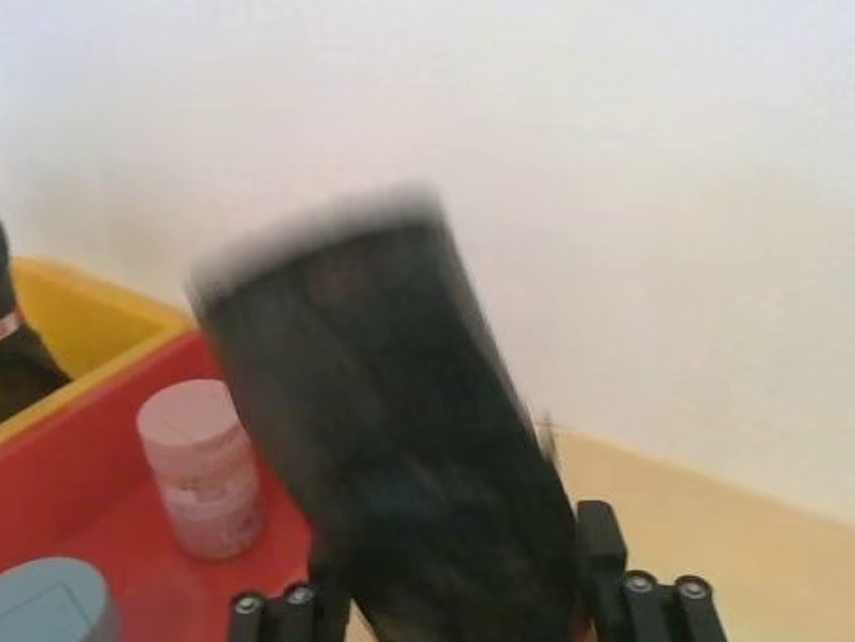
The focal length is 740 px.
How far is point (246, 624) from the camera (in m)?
0.14
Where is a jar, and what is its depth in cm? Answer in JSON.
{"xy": [195, 439], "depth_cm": 33.0}
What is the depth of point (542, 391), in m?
0.35
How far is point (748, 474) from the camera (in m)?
0.31
